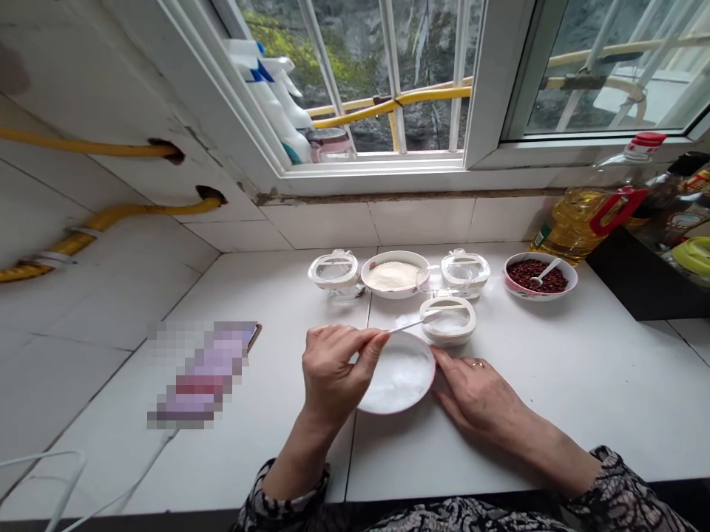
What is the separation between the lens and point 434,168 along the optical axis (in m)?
0.389

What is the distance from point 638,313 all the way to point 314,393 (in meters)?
0.501

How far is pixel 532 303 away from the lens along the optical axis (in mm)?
337

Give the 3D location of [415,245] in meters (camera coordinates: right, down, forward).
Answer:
(0.136, -0.063, 0.512)

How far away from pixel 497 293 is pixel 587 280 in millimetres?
192

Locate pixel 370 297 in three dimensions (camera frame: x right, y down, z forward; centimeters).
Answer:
(3.1, 7.7, 44.1)

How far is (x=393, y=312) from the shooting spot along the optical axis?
0.408m

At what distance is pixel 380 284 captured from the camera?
41.1cm

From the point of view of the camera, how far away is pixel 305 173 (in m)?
0.465

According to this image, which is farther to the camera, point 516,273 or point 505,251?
point 505,251

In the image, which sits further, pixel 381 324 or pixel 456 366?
pixel 381 324

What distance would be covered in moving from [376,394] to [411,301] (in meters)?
0.189

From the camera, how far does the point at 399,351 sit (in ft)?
1.163

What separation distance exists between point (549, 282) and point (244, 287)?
577 mm

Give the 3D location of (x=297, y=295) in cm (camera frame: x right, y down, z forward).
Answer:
(-10.4, 7.8, 51.0)

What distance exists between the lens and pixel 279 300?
51.3cm

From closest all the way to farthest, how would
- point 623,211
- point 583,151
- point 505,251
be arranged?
point 623,211
point 583,151
point 505,251

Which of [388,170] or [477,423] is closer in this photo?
[477,423]

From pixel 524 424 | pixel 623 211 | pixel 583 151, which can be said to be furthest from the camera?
pixel 583 151

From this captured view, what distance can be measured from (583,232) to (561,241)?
4.2cm

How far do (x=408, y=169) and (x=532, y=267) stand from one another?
31.8cm

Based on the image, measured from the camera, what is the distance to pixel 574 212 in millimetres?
289

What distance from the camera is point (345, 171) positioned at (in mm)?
437
